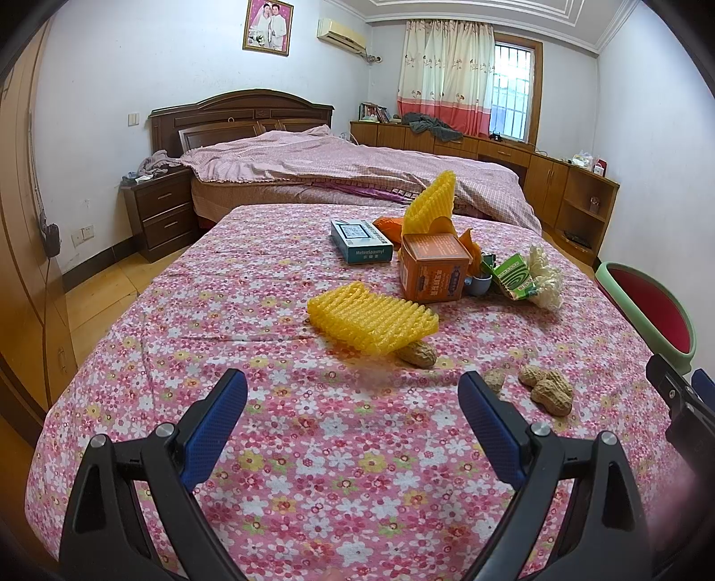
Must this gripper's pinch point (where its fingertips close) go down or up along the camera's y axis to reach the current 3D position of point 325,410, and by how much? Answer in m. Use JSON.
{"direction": "down", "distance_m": 0.028}

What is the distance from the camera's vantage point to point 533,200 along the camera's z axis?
2365 millimetres

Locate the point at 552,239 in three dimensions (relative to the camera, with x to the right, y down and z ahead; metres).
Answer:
(1.973, -0.556, 2.167)

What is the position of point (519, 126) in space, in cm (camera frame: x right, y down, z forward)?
(208.6, -212.9, 249.1)

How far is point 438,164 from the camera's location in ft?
4.945

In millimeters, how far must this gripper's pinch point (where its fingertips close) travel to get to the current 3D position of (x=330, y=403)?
32

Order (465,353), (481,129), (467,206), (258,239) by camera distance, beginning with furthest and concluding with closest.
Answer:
(481,129)
(467,206)
(258,239)
(465,353)

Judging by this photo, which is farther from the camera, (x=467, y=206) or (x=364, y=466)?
(x=467, y=206)

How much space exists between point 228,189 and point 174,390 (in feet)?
4.530

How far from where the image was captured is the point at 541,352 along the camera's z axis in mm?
180

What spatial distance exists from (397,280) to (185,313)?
19.4 cm

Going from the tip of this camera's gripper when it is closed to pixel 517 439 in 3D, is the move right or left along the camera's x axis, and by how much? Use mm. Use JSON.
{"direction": "right", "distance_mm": 48}

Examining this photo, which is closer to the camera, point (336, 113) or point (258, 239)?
point (258, 239)

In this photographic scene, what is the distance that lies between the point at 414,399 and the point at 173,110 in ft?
7.187

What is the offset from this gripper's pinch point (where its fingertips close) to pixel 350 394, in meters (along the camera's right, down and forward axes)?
(-0.002, 0.022, 0.021)

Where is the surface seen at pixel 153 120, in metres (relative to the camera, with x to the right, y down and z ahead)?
(-1.357, -1.188, 1.194)

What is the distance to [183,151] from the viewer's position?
1.453 meters

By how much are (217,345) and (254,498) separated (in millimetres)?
111

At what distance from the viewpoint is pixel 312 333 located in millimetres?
193

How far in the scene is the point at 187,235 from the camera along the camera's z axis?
1538 millimetres

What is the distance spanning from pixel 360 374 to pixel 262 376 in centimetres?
6.1

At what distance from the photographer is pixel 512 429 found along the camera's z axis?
0.217 feet

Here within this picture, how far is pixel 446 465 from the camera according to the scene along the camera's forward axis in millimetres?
113

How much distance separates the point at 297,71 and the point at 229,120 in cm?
101.8

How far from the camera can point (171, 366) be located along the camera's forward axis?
0.503 feet

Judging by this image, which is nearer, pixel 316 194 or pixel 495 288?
pixel 495 288

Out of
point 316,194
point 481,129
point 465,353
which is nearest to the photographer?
point 465,353
